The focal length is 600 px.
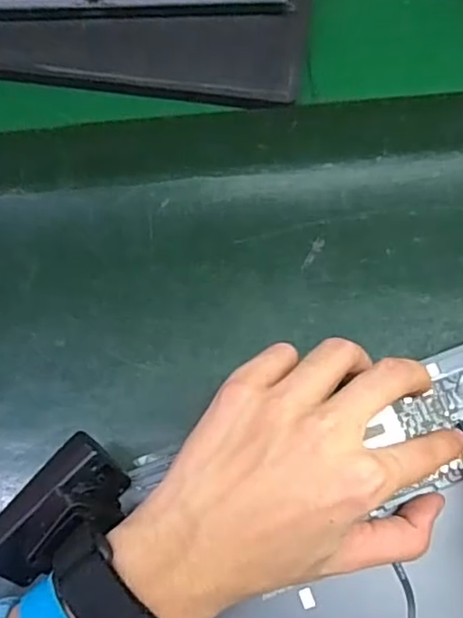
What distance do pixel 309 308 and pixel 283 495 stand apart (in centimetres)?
14.4

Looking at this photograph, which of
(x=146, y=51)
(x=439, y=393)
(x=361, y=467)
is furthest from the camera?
(x=146, y=51)

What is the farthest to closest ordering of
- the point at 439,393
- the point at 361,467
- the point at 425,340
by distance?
the point at 425,340
the point at 439,393
the point at 361,467

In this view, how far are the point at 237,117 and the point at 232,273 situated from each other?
103 mm

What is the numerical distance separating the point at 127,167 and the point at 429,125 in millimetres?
189

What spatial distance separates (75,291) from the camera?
357mm

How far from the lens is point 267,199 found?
1.221ft

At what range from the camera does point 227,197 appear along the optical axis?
37.3 cm

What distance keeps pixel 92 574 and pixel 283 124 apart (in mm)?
282

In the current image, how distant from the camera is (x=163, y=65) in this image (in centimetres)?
40.0

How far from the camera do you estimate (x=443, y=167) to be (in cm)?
37.9

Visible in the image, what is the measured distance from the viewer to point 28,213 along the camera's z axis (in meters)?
0.369

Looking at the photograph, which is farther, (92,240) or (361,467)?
(92,240)

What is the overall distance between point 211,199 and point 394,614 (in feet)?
0.820

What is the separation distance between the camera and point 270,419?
0.808 feet

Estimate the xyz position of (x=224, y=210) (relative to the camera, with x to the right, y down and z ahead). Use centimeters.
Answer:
(-0.5, -5.8, 37.0)

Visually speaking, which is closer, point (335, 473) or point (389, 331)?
point (335, 473)

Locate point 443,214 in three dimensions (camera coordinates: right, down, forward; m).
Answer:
(0.128, -0.056, 0.373)

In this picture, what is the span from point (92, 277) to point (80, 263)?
0.011 meters

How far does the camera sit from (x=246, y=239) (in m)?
0.366

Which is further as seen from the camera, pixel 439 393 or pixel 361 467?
pixel 439 393

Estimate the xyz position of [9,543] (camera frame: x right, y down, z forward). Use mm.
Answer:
(-97, 103, 253)

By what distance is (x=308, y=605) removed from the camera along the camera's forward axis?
28.0 cm
